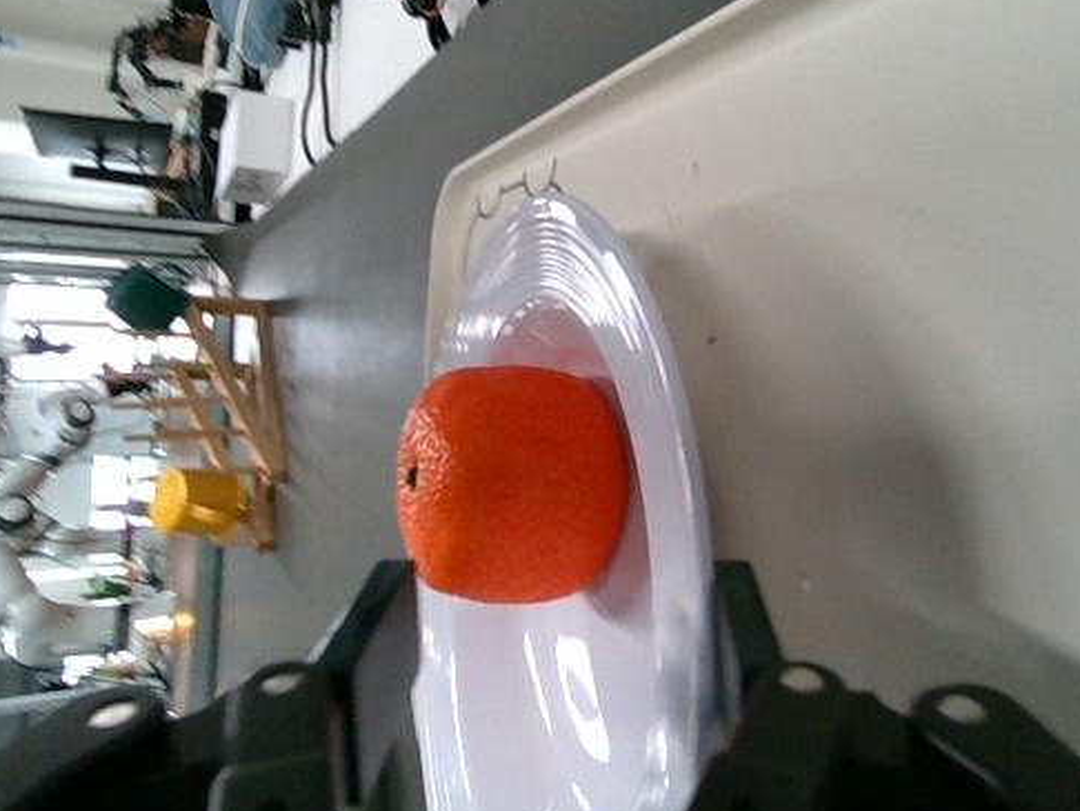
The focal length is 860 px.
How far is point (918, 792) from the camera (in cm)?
10.1
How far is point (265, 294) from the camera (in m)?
1.030
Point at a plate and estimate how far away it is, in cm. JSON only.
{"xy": [550, 254], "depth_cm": 22.6}
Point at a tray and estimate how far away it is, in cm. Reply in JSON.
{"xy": [950, 221], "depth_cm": 15.6}
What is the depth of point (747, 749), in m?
0.095
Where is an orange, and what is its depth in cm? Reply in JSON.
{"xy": [516, 485], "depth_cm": 21.4}
